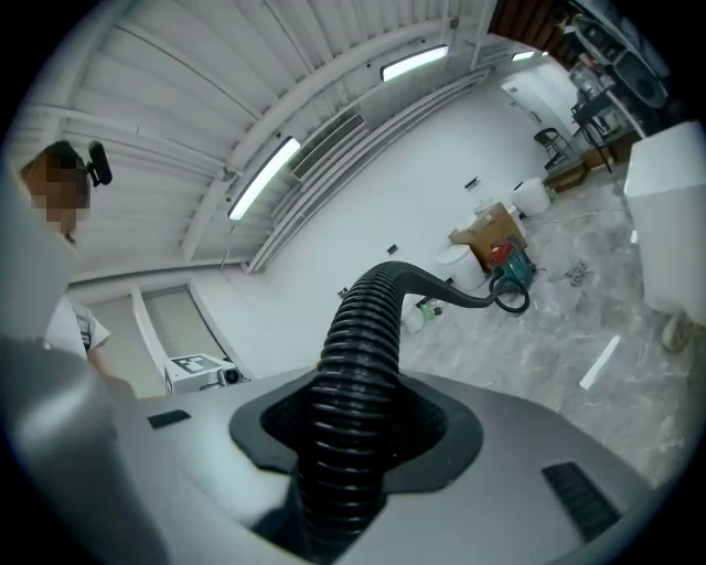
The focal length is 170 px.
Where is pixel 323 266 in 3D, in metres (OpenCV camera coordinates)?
(-0.575, -0.322, 2.969)

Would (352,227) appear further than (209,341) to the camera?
Yes

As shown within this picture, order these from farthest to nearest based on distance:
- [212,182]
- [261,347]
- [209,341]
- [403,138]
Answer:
[403,138]
[261,347]
[209,341]
[212,182]

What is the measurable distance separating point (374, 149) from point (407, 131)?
716 mm

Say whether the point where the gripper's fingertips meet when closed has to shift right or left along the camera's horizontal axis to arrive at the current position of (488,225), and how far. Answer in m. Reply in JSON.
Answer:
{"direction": "right", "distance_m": 1.519}

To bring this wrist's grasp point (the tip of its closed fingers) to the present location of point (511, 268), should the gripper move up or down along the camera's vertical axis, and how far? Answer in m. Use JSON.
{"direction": "up", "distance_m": 0.186}

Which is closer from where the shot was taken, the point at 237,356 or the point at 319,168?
the point at 237,356

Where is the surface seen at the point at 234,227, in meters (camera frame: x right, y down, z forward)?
(-1.843, -0.860, 2.142)

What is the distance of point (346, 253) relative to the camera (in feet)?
9.337

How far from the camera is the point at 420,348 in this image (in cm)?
169.5

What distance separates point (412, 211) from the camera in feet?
8.206

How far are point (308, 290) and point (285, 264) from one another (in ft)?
2.334

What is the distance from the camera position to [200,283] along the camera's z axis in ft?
5.820

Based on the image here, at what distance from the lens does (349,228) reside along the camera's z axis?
2.772 meters

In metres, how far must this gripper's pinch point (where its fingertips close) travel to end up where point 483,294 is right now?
2.050

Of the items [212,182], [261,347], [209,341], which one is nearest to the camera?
[212,182]

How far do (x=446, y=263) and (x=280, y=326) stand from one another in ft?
8.874

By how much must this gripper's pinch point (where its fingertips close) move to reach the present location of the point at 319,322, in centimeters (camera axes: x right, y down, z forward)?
(-69.4, 69.3, 303.8)

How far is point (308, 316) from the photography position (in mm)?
3175

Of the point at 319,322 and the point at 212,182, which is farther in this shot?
the point at 319,322

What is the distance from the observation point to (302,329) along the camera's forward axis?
318.1 cm

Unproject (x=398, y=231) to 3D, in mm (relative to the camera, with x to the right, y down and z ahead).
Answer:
(704, -866, 2603)

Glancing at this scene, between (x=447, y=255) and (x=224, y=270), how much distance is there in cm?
342.7

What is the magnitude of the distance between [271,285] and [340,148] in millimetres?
2797

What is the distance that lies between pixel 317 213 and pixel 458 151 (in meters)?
2.732

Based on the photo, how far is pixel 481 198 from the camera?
2.198m

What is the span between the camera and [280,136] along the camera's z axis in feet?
4.831
